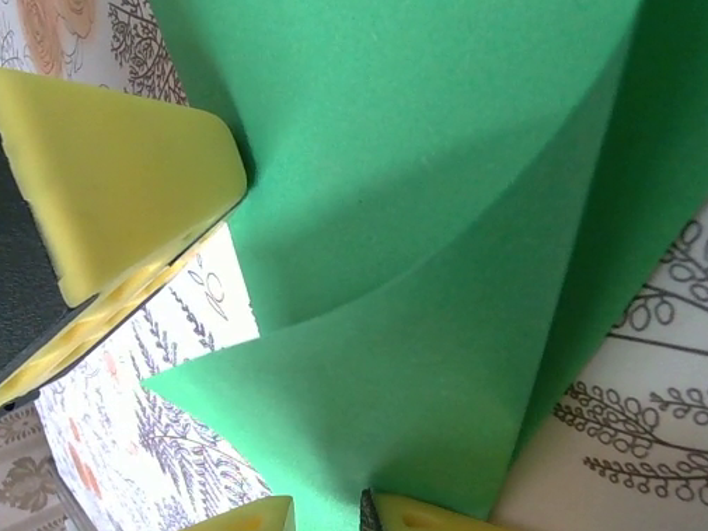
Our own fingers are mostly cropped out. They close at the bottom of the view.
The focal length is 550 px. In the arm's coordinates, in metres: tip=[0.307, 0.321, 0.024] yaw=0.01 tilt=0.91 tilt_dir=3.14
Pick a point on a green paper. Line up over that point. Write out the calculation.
Green paper: pixel (419, 121)
Where the gripper would land: (359, 502)
Offset right in the image ≈ 0.006 m
Offset up in the image ≈ 0.064 m
Image right, in the arm's axes = (cos(yaw), sin(yaw)) = (cos(0.01), sin(0.01)) = (1.000, 0.010)
Image up, in the arm's axes = (-sin(yaw), cos(yaw)) = (-0.010, 1.000)
Move = offset right × image right + offset up × image up = 0.006 × (1.000, 0.010) + 0.064 × (-0.010, 1.000) = (0.005, 0.064) m
New position = tip + move = (0.307, 0.321) + (0.005, 0.064) = (0.312, 0.385) m
Length of the move = √(0.005² + 0.064²) = 0.064 m
Already lined up (within 0.02 m)? 0.064 ≥ 0.02, so no
